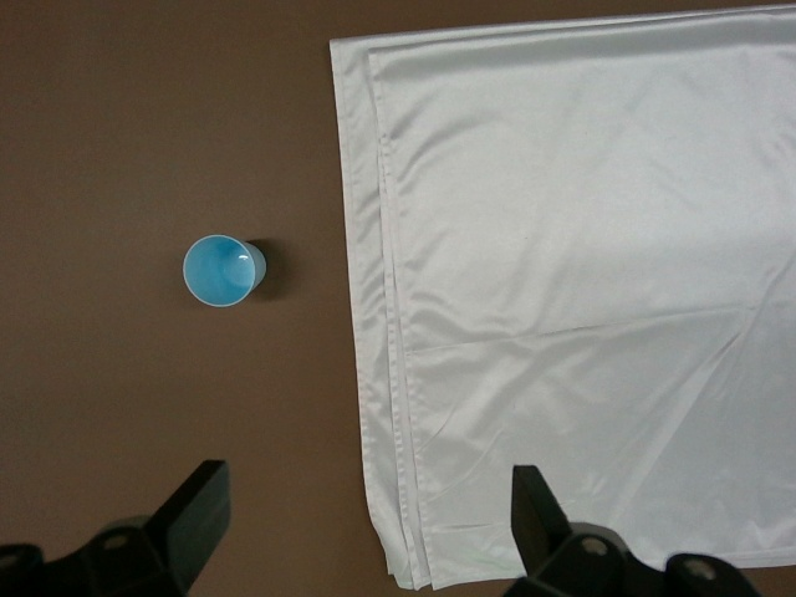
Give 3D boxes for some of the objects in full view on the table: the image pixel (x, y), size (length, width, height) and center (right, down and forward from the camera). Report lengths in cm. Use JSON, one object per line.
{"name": "blue plastic cup", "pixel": [219, 270], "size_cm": [8.2, 7.4, 7.1], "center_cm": [-19.1, -3.1, 55.6]}

